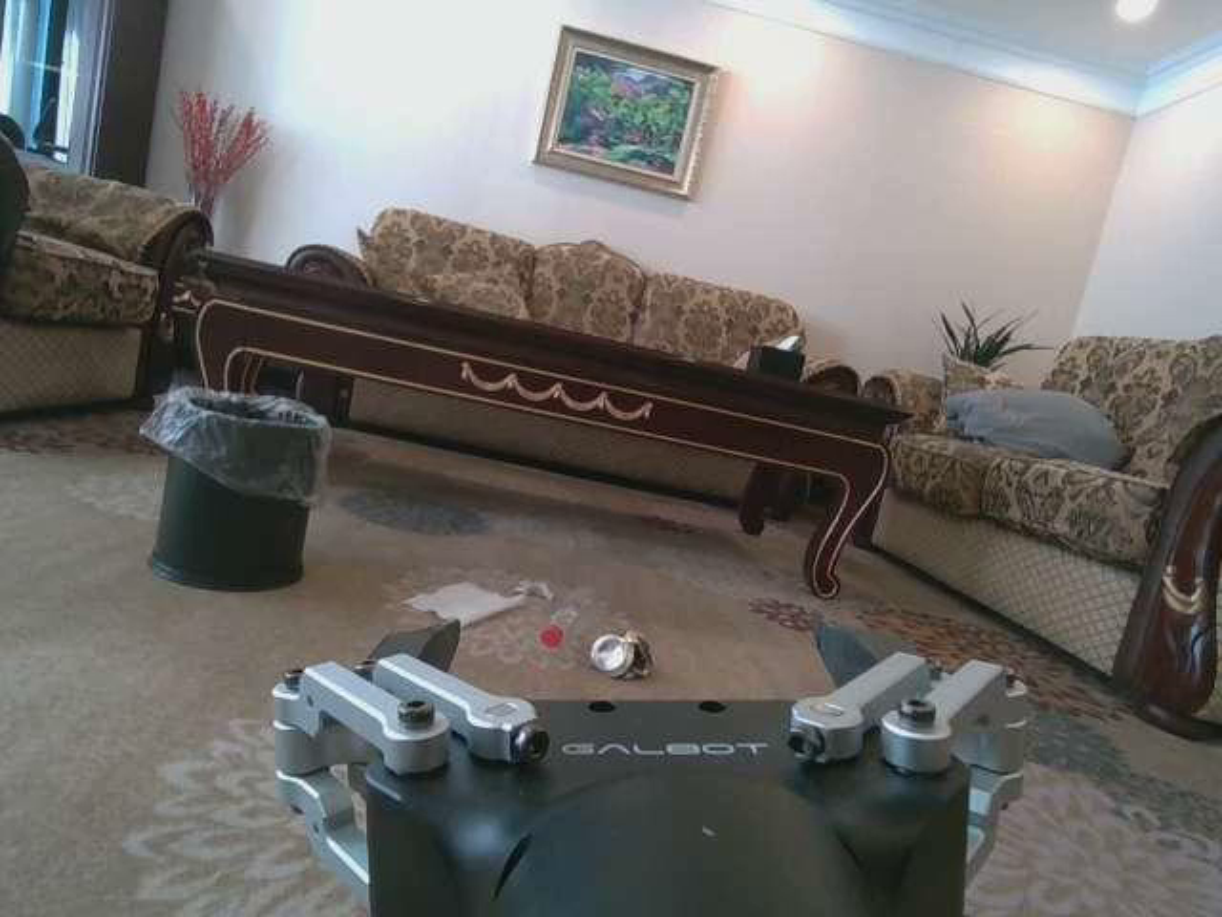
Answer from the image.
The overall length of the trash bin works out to 313 mm.
